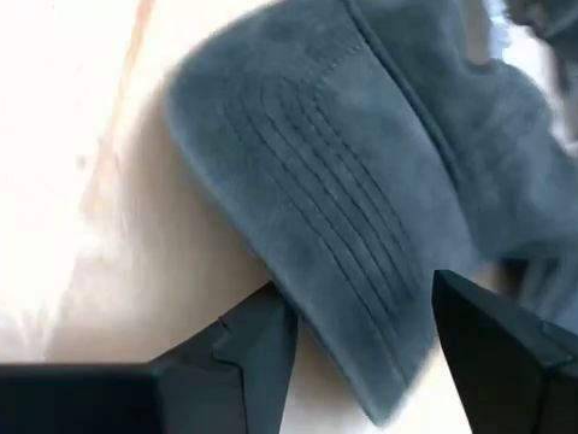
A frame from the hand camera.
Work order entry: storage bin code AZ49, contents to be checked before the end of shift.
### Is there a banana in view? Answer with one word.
No

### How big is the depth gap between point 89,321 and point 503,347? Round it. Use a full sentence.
Point 89,321 sits deeper in the scene than point 503,347, by 3 cm.

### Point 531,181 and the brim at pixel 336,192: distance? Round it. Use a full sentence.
From point 531,181 to the brim at pixel 336,192 it is 10 cm.

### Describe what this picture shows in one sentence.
A blue-grey fabric cap with a stitched brim lies on a pale wooden surface, with dark gripper fingers reaching in from the bottom of the view.

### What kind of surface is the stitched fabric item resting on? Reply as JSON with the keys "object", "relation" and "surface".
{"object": "stitched fabric item", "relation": "on", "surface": "light wooden surface"}

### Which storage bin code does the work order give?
Bin code AZ49

